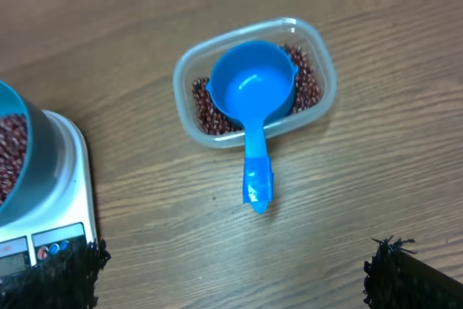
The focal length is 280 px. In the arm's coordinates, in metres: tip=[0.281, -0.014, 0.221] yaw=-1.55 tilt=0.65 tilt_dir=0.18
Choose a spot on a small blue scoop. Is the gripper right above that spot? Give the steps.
Small blue scoop: pixel (253, 82)
Where the gripper would land: (262, 229)
Offset right in the picture ~ -0.007 m
Offset up in the picture ~ 0.165 m
Picture right, in the arm's axes = (cos(yaw), sin(yaw)) = (cos(-1.55), sin(-1.55)) = (0.021, -1.000)
Picture up, in the arm's axes = (-sin(yaw), cos(yaw)) = (1.000, 0.021)
Move = offset right * picture right + offset up * picture up = -0.007 * (0.021, -1.000) + 0.165 * (1.000, 0.021) = (0.165, 0.010) m
Target = tip + move = (0.281, -0.014) + (0.165, 0.010) = (0.446, -0.004) m
Length of the move = sqrt(0.165**2 + 0.010**2) = 0.165 m
Lined up (within 0.02 m)? 0.165 >= 0.02, so no
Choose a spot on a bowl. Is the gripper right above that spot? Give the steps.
Bowl: pixel (40, 148)
Where the gripper would land: (262, 229)
Offset right in the picture ~ -0.217 m
Offset up in the picture ~ 0.079 m
Picture right, in the arm's axes = (cos(yaw), sin(yaw)) = (cos(-1.55), sin(-1.55)) = (0.021, -1.000)
Picture up, in the arm's axes = (-sin(yaw), cos(yaw)) = (1.000, 0.021)
Move = offset right * picture right + offset up * picture up = -0.217 * (0.021, -1.000) + 0.079 * (1.000, 0.021) = (0.074, 0.219) m
Target = tip + move = (0.281, -0.014) + (0.074, 0.219) = (0.355, 0.205) m
Length of the move = sqrt(0.074**2 + 0.219**2) = 0.231 m
Lined up (within 0.02 m)? 0.231 >= 0.02, so no
